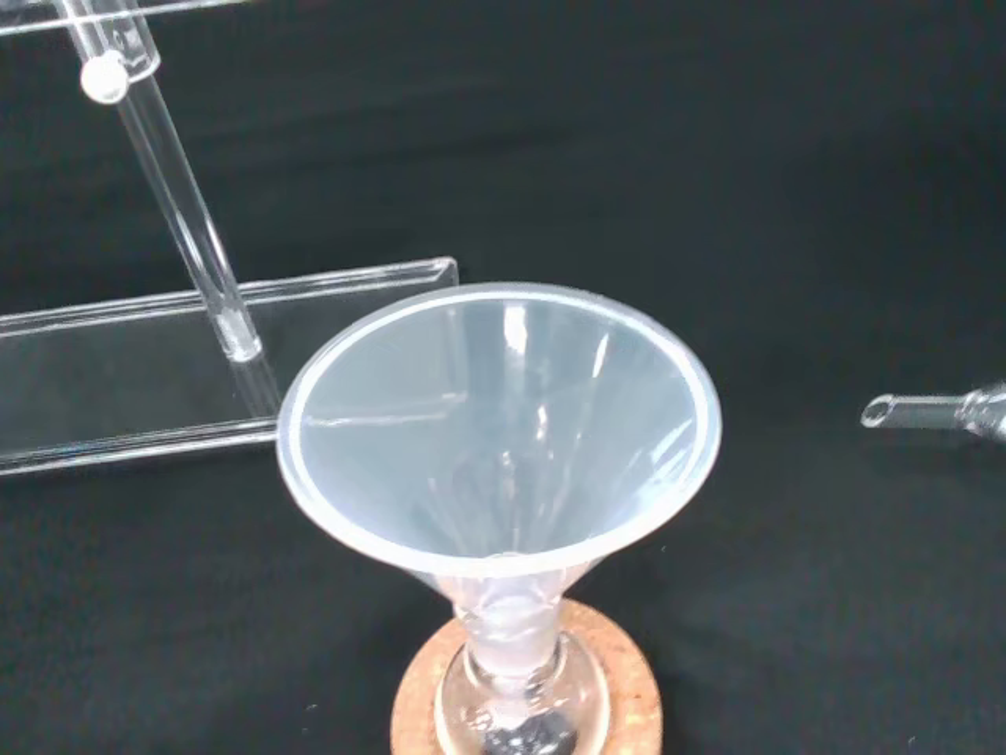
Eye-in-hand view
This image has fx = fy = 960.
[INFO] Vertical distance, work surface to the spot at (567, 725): 4 cm
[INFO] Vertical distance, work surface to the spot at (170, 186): 10 cm
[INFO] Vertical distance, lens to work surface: 30 cm
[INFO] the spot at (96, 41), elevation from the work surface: 16 cm
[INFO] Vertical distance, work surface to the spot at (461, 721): 4 cm
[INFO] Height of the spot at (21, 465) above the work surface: 0 cm
